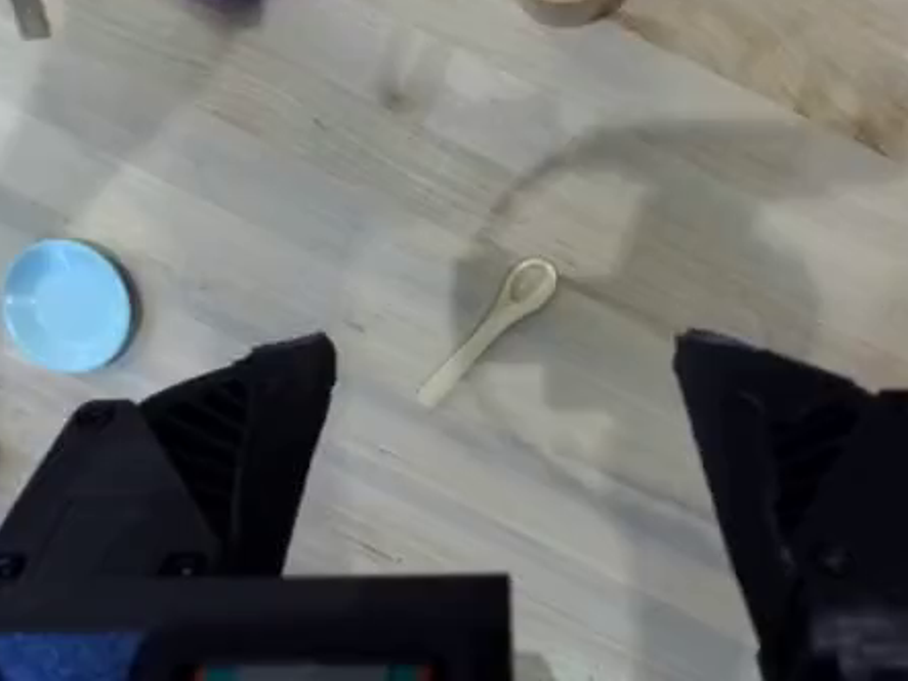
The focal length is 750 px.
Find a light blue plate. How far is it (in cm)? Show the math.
Position in the image: (64, 290)
Edges: (67, 241), (67, 372)
Apparent span = 372 - 241 = 131 px
True span ≈ 7.8 cm
Distance = focal length · true span / apparent span = 750 · 7.8 / 131 = 44.7 cm
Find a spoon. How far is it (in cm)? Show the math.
Position in the image: (527, 288)
Edges: (419, 395), (549, 265)
Apparent span = √((549 - 419)² + (395 - 265)²) = 184 px
True span ≈ 10.8 cm
Distance = focal length · true span / apparent span = 750 · 10.8 / 184 = 44.0 cm
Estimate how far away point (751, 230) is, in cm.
40.6
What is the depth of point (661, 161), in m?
0.404
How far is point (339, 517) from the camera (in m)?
0.459
